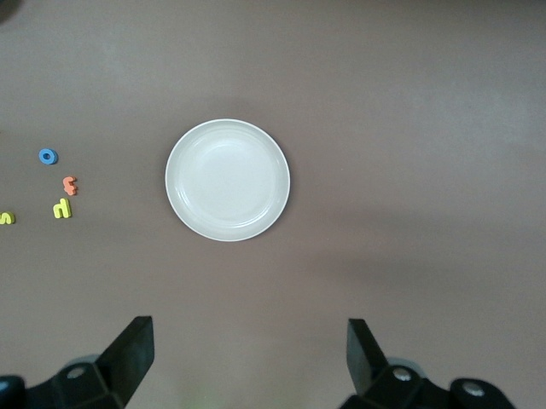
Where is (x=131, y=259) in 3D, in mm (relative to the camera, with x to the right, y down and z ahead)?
(-254, 95, 583)

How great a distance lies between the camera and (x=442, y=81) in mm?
521

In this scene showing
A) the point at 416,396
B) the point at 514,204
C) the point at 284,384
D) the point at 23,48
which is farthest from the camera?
the point at 284,384

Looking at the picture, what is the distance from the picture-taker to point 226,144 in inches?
20.93

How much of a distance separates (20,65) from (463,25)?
687 mm

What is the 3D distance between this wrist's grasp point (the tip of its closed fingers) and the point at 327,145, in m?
0.421

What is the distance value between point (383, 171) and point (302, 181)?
0.137 metres

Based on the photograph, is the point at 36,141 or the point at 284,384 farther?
the point at 284,384

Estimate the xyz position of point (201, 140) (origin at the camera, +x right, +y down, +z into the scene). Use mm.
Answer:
(-117, -105, 525)

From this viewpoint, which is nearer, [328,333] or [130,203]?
[130,203]

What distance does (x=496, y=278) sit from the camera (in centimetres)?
59.6

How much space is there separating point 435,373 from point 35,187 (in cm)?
80.8

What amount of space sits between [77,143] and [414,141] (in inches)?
21.77

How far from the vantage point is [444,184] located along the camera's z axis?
558 millimetres

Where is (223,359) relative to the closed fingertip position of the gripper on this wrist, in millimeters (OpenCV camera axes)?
(-89, 235, 467)

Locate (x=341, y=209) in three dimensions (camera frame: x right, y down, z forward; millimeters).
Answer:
(114, 6, 566)

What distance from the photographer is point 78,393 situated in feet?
0.317

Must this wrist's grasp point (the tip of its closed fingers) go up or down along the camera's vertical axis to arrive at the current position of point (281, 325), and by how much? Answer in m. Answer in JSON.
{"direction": "down", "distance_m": 0.164}

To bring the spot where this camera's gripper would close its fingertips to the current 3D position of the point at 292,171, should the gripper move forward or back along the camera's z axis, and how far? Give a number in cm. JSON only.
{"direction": "forward", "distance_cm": 38.7}

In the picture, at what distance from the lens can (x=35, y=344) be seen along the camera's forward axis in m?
0.619

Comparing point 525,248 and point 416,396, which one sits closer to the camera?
point 416,396

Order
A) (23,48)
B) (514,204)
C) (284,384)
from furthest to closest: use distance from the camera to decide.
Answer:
(284,384), (514,204), (23,48)

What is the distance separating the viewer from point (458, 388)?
9.7 centimetres

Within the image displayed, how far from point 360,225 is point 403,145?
151 millimetres

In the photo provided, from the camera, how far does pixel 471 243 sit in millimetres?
582

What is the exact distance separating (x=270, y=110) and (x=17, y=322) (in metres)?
0.604

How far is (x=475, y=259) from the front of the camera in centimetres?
58.8
